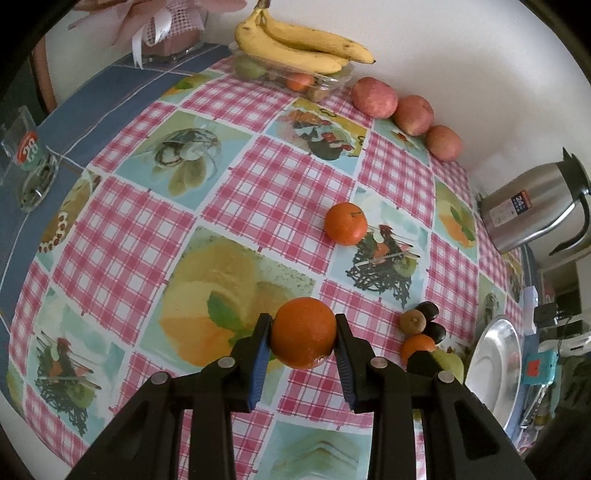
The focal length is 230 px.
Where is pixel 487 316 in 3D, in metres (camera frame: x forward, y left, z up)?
(0.257, -0.296, -0.089)

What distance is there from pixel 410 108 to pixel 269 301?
1.224 feet

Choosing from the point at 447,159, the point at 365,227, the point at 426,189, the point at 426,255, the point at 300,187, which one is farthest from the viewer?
the point at 447,159

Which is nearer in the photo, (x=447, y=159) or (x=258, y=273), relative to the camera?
(x=258, y=273)

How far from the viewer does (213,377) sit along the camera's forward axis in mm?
66

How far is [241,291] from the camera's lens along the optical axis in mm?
173

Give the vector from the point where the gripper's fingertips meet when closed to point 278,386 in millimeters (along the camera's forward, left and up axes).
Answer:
(26, 16, -64)

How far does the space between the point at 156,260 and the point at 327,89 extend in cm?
29.6

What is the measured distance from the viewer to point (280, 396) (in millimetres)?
155

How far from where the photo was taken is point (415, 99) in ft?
0.908

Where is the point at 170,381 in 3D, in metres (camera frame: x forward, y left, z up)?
(0.062, 0.046, -0.043)

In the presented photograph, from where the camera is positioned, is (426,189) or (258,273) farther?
(426,189)

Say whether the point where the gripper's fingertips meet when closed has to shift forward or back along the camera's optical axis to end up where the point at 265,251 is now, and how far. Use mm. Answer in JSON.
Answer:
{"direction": "forward", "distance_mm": 58}

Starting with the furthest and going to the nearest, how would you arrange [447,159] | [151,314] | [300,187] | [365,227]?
[447,159], [300,187], [365,227], [151,314]

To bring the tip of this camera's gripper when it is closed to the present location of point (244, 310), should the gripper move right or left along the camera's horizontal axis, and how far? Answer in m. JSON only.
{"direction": "left", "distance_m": 0.042}

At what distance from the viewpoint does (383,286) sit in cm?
21.3

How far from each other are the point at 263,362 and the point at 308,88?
0.331 metres

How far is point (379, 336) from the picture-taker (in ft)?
0.642

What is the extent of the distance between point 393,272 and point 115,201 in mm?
288

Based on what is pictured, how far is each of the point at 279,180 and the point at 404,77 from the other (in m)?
0.327

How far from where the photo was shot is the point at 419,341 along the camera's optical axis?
0.181 metres

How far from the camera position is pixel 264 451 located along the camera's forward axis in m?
0.132

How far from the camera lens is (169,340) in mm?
144

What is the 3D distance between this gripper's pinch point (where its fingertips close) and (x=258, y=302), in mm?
54

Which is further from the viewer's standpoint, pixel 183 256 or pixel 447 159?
pixel 447 159

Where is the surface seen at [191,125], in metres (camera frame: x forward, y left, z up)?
(0.205, 0.124, 0.154)

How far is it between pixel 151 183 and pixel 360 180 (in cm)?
22.5
